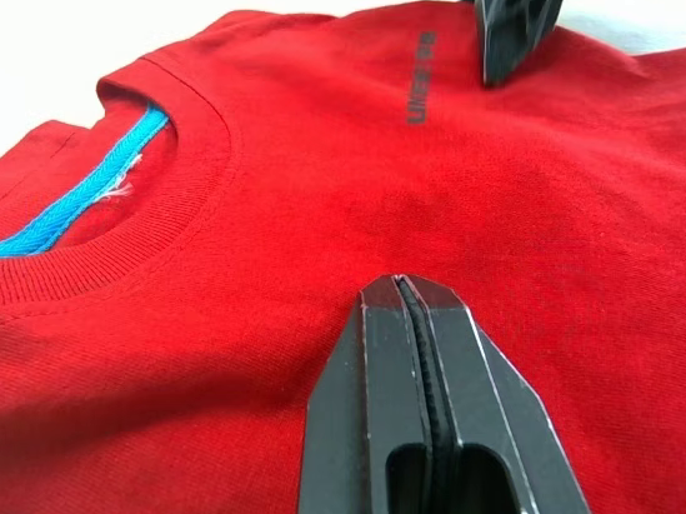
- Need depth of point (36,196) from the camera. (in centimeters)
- Looks like 13.8 centimeters.
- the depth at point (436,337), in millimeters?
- It's 69 millimeters away.
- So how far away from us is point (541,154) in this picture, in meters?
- 0.125 meters.
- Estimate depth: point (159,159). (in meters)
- The camera is 0.146 meters from point (159,159).
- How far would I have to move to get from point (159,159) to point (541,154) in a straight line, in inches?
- roughly 4.3 inches
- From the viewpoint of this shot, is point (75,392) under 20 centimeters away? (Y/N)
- Y
